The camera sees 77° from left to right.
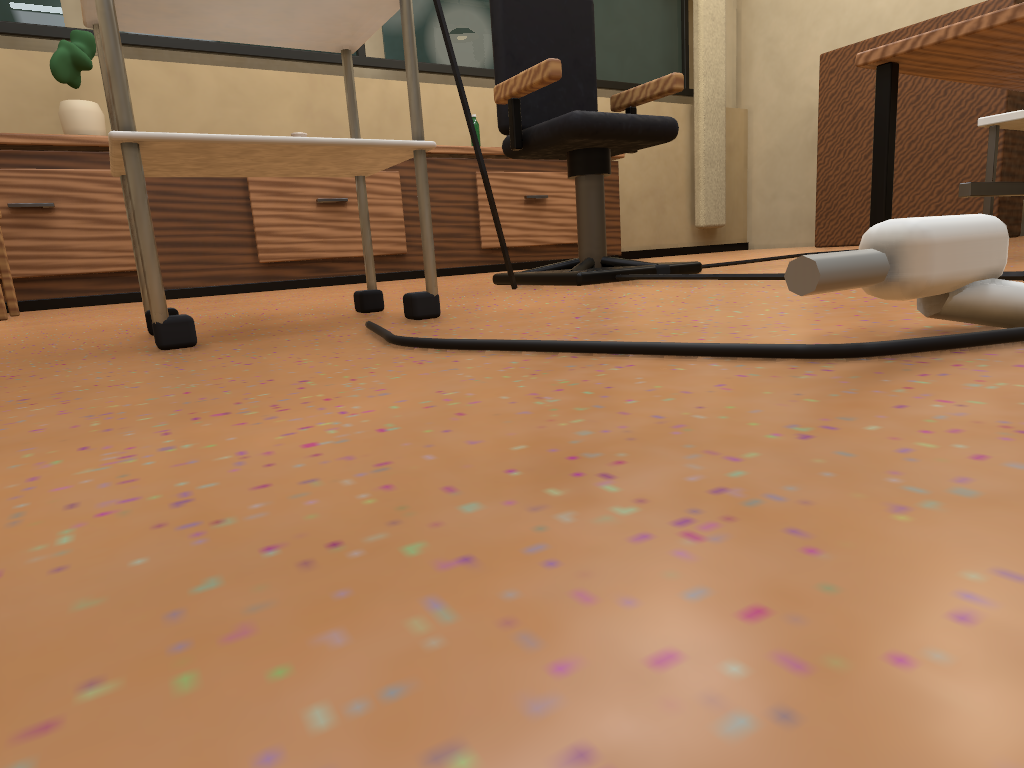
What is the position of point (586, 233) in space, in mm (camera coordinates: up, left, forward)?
(620, -307, 2635)

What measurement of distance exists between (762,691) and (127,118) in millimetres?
1274

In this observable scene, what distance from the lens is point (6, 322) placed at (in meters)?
2.502

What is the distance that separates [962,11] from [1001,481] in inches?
224.70

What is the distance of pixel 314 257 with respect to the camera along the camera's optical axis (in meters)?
4.194

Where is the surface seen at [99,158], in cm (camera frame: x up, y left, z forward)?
(125.2, 229.1, 355.4)

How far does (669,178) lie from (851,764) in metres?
6.648

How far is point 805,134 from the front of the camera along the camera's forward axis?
6226 mm

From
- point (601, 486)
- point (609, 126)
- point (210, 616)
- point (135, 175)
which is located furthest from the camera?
point (609, 126)

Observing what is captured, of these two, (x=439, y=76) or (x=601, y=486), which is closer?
(x=601, y=486)

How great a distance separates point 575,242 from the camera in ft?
17.254

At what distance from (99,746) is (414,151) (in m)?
1.326

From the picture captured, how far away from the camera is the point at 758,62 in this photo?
6.532 meters

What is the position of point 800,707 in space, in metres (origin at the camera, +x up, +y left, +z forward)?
(-0.091, -0.081, 0.180)

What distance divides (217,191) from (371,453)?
4.010 m

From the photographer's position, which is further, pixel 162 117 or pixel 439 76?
pixel 439 76

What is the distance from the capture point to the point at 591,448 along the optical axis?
42.7 centimetres

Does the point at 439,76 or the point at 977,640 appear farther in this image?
the point at 439,76

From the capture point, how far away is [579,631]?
0.223 m

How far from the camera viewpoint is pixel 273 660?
0.219 meters

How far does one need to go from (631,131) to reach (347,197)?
7.981 ft

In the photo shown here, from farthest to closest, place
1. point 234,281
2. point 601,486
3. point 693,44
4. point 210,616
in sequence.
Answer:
1. point 693,44
2. point 234,281
3. point 601,486
4. point 210,616

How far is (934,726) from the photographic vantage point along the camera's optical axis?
0.170 m
